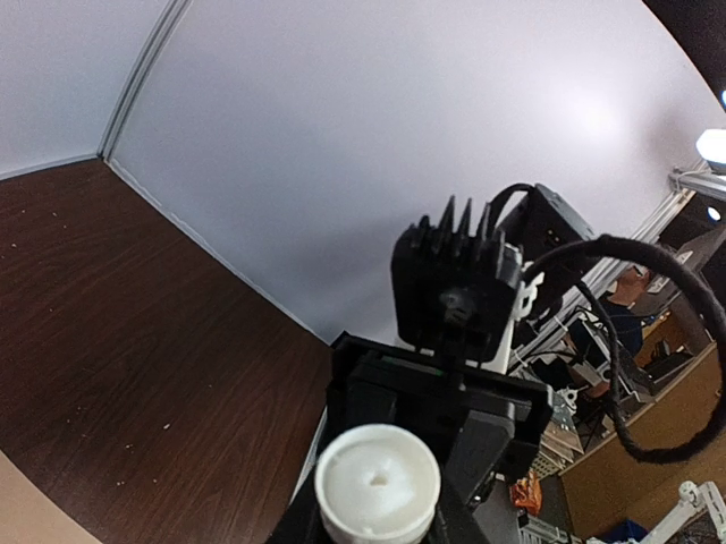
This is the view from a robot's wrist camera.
Input: What depth does the camera see the surface at [334, 162] at, in inches?
Output: 26.6
Input: depth from camera for the surface at [376, 473]
Measure in inches.
Output: 2.4
Input: camera to the surface at [309, 109] distance pls
Measure in inches.
Output: 25.4
Input: Next, the distance between the surface at [334, 162] and the surface at [309, 109]. Measure in inches.
Output: 4.4
Input: Estimate how far from the lens the surface at [508, 510] is. Measure in inches.
Output: 26.8
Input: How far is the surface at [297, 423] located from the surface at [376, 473], in inches?
Output: 20.9
Input: Can you tell how much farther the camera is from the surface at [297, 423] than from the surface at [157, 519], in inches?
Output: 9.5
Input: Estimate how far from the lens the surface at [435, 206] is. Measure in inches.
Output: 26.9
